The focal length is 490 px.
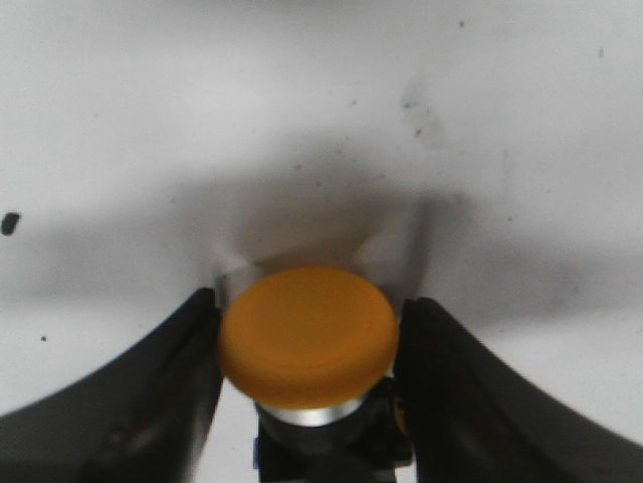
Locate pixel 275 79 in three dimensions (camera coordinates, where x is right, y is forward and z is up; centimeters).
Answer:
(-0.9, 9.7, 2.7)

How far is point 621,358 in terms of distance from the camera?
137 mm

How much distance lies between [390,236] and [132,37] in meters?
0.07

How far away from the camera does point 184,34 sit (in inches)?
3.63

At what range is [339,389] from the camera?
0.298ft

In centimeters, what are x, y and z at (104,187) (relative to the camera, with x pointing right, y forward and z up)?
(-4.6, 10.4, 0.7)

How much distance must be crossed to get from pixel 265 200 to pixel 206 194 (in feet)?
0.04

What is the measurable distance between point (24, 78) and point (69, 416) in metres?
0.06

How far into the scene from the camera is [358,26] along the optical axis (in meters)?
0.09

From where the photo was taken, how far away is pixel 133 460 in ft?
0.22

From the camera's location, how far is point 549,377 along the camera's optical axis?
0.14 meters

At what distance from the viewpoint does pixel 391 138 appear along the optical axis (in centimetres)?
10.4

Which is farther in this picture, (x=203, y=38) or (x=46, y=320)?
(x=46, y=320)

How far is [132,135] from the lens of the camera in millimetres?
100

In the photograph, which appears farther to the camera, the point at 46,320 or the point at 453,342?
the point at 46,320

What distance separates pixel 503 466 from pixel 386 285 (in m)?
0.06

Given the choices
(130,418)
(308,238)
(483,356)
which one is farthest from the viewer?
(308,238)

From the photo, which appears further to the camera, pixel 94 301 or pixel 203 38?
pixel 94 301

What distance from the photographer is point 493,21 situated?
0.10 meters

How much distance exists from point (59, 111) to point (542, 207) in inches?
4.12

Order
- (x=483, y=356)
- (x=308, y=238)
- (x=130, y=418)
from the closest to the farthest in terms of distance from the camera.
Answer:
(x=130, y=418) → (x=483, y=356) → (x=308, y=238)

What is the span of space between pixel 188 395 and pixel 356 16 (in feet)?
0.25

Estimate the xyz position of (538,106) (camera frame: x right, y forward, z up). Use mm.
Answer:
(45, 103, 23)
